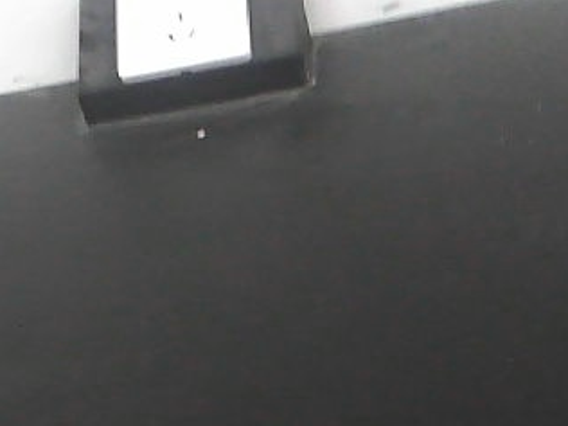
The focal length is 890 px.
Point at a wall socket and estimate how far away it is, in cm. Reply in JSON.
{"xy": [180, 11], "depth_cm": 56.1}
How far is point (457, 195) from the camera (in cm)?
40.5
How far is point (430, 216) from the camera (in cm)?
39.7
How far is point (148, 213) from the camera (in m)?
0.461
